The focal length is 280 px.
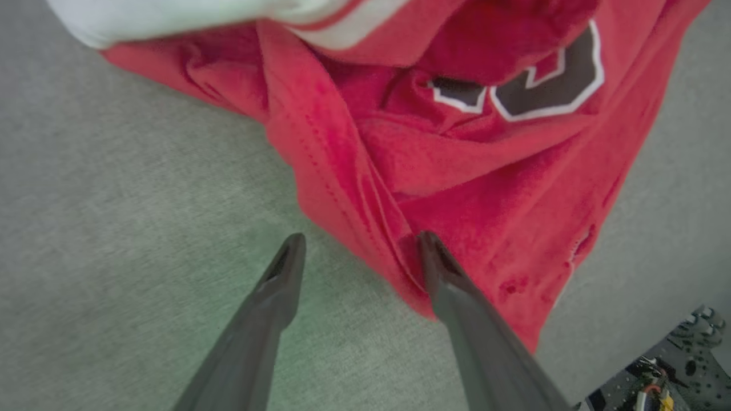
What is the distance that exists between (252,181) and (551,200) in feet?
0.464

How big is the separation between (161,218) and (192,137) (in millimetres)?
35

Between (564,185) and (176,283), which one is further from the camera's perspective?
(564,185)

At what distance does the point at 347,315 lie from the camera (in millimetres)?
126

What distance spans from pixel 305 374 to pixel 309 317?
2.5cm

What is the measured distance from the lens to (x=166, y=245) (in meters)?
0.112

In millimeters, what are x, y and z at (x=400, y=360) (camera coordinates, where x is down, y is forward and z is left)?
(77, 130, -17)

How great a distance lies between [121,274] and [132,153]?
0.161 feet

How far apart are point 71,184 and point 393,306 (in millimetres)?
145

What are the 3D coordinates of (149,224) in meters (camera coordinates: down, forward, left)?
(0.011, 0.111, 0.087)

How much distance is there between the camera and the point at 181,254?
11.2 cm

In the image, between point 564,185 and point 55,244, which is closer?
point 55,244

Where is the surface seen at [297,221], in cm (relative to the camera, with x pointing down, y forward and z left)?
(1.0, 12.1, 2.9)

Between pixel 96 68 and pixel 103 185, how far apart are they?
4.8 cm

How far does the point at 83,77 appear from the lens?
0.108 meters

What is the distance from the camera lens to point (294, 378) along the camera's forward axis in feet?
0.393

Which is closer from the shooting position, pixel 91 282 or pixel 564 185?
pixel 91 282

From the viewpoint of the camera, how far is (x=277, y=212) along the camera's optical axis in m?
0.119

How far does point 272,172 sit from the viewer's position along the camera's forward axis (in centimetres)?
11.9

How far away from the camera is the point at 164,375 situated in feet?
0.362

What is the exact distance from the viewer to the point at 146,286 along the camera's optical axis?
0.359 feet
